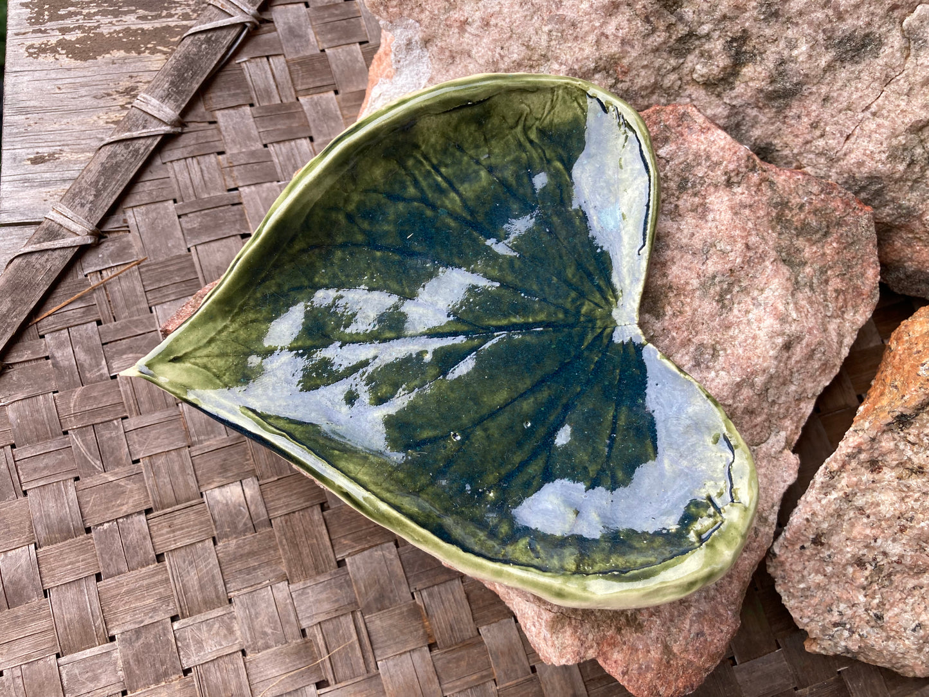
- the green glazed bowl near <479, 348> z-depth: 13.9 inches.
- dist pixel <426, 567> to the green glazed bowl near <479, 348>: 3.5 inches.
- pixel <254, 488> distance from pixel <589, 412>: 5.0 inches.
